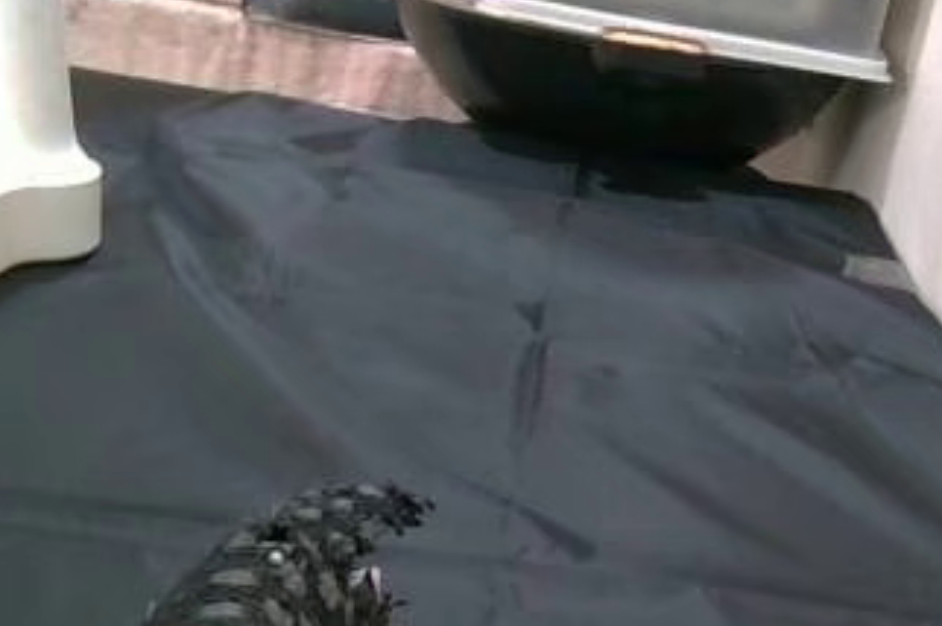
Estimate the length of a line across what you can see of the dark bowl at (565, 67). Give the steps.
Real size ≈ 29.7 cm
Edge pixels: (398, 11), (780, 141)
Size in pixels = √((780 − 398)² + (141 − 11)²) = 404 px
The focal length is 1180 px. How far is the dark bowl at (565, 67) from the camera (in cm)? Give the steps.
Depth = focal length × real size ÷ size in pixels = 1180 × 29.7 ÷ 404 = 86.7 cm
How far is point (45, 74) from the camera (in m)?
0.502
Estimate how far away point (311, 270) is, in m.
0.548
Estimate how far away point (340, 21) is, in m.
1.120
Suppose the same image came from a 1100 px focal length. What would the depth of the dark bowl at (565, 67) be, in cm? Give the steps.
Depth = focal length × real size ÷ size in pixels = 1100 × 29.7 ÷ 404 = 80.9 cm
